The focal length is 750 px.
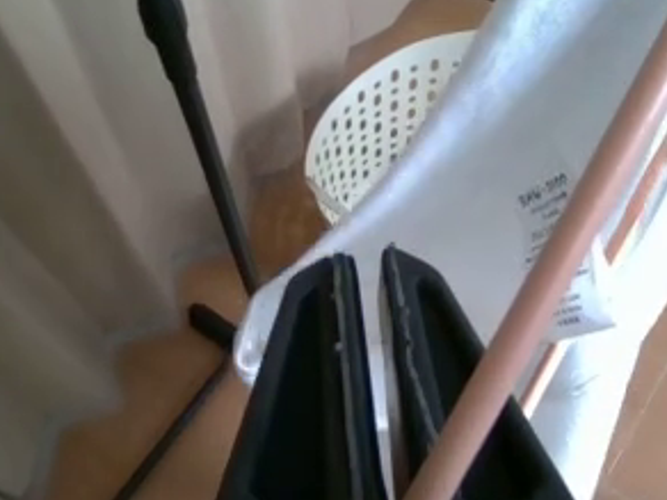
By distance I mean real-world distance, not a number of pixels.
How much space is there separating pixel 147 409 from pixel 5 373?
0.300 metres

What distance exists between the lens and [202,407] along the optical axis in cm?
125.1

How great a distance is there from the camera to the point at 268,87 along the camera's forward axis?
1.297 m

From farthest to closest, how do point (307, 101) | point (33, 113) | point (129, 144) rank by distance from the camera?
point (307, 101), point (129, 144), point (33, 113)

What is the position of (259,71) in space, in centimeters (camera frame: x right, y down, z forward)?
(-12.4, -29.2, 124.7)

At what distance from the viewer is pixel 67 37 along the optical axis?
80.4cm

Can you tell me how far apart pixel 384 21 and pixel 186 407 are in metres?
0.903

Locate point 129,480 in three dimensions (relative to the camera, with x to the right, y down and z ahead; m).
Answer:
(-0.340, 0.383, 1.190)

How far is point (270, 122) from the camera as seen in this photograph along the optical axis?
1376mm

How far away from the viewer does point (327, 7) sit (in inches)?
53.89

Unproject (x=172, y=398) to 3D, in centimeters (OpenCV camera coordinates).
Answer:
(-28.0, 25.8, 126.2)

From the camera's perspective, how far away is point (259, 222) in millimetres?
1449

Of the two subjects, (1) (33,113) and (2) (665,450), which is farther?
(2) (665,450)

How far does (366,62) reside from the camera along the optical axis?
161.0 cm

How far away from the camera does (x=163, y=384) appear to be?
1.277 meters

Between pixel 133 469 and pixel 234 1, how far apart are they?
0.754m

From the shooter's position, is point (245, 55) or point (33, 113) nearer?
point (33, 113)

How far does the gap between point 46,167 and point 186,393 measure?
53.4 cm

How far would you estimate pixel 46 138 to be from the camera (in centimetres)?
84.3

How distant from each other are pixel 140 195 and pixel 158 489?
1.591ft

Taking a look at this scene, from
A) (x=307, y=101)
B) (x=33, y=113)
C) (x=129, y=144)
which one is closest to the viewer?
(x=33, y=113)

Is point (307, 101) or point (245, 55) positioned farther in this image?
point (307, 101)

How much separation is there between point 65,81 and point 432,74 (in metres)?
0.634
